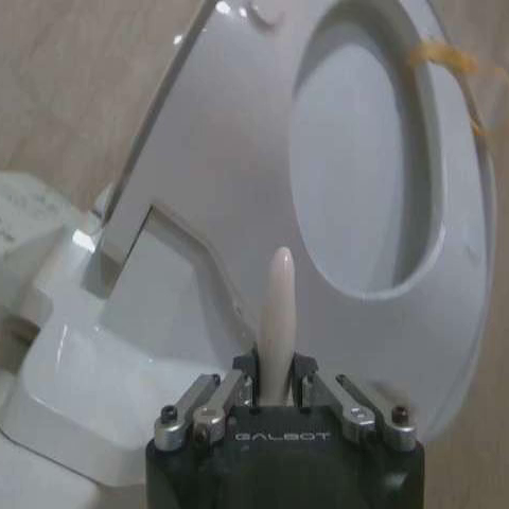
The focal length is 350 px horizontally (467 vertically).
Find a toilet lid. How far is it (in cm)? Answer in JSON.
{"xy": [392, 198], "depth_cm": 42.0}
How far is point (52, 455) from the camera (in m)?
0.216
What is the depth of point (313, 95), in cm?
39.8
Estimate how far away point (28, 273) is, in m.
0.243
